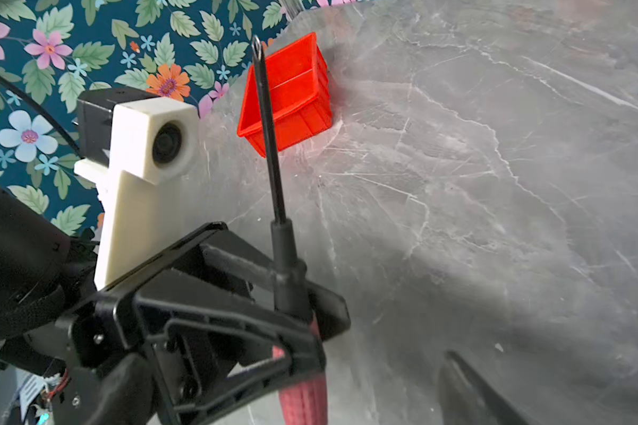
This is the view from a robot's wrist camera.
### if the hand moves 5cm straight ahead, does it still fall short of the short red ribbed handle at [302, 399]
no

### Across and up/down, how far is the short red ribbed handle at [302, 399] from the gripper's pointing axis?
0.7cm to the right, 4.8cm down

